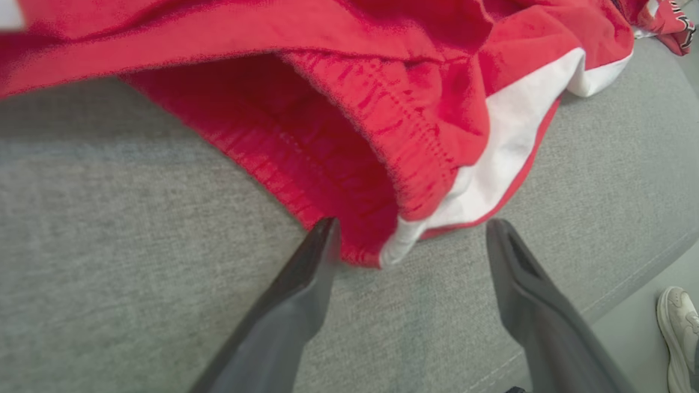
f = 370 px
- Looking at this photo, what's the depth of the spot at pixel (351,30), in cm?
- 9.0 cm or so.
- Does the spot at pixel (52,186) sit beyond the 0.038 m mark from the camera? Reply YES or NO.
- YES
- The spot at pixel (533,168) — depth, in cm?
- I'd estimate 16.9 cm.
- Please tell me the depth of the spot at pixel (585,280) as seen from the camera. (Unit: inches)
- 6.9 in from the camera.
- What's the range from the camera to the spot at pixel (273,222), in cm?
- Looks like 10.9 cm.
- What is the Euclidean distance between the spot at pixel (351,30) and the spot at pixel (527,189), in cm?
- Looks like 11.8 cm.
